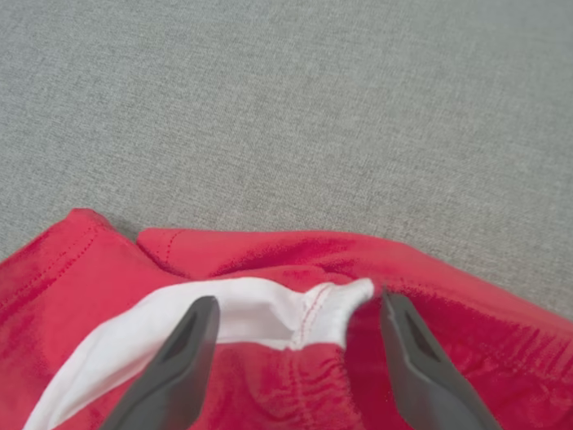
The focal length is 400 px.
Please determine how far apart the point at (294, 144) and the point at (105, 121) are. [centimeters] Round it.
9 centimeters
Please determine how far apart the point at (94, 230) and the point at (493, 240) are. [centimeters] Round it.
15 centimeters
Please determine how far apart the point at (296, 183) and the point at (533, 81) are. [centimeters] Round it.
10 centimeters
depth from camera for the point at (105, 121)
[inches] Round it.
8 inches
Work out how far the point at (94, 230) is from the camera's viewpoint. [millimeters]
161 millimeters
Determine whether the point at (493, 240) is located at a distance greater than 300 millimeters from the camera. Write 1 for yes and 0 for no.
0
